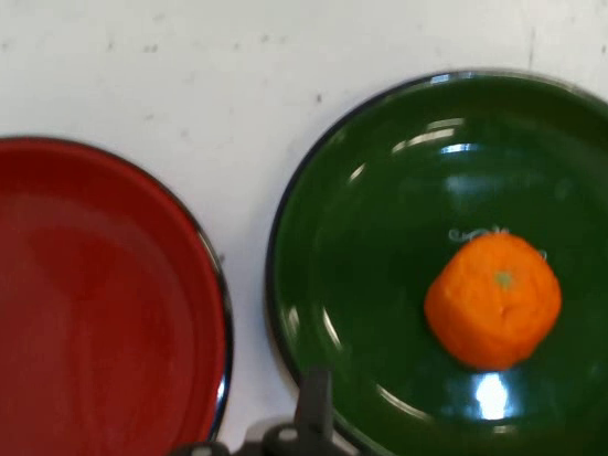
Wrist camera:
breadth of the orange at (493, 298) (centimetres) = 5.7
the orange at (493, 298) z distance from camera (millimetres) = 312
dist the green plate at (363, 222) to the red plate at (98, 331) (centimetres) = 15.5
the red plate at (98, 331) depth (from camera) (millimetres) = 361
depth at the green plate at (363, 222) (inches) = 14.8
